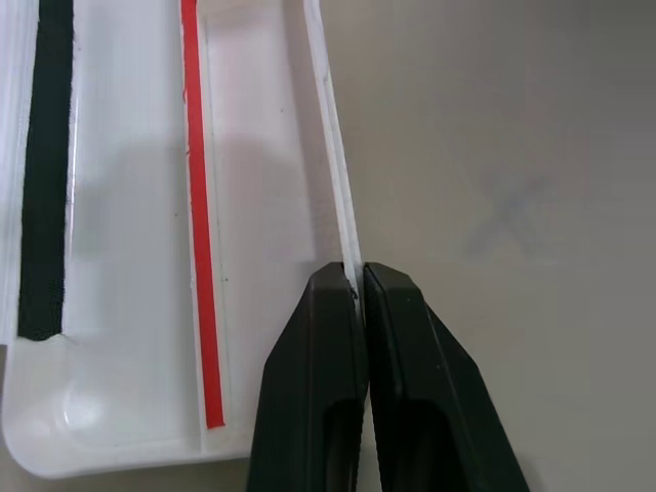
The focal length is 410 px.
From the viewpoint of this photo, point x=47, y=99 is 12.5 centimetres away.
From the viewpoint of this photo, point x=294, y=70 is 12.8 centimetres away.
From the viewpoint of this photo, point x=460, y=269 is 10.3 centimetres away.
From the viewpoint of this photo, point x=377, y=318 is 7.3 centimetres away.
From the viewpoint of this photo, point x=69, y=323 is 11.5 centimetres away.
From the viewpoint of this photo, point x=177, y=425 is 10.0 centimetres away.
